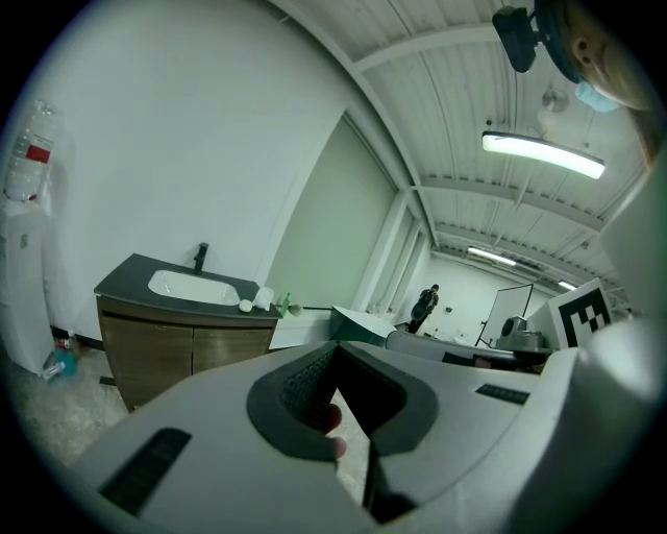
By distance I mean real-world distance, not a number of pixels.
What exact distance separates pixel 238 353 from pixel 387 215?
2.48 m

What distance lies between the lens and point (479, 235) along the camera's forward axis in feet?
9.17

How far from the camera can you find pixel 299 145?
0.95 meters

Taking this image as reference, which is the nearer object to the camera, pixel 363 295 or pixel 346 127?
pixel 346 127

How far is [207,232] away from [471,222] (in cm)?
413.2

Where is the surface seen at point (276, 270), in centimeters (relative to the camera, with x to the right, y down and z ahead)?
(-52.6, 4.8, 138.0)

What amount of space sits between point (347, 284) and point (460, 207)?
257.9 cm

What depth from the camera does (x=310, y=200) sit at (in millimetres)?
1378

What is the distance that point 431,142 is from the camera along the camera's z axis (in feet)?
4.74

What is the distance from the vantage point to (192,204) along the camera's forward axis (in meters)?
0.65

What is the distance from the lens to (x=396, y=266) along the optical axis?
3142mm

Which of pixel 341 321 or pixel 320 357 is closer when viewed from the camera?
pixel 320 357

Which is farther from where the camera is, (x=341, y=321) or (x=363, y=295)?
(x=363, y=295)

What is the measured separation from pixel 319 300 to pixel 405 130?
2.35m

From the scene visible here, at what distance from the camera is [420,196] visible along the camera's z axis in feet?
8.03

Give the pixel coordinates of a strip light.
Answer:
(541, 154)

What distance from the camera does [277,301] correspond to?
1.50 meters

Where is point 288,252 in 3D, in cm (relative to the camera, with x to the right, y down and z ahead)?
(-42.4, -11.5, 140.2)
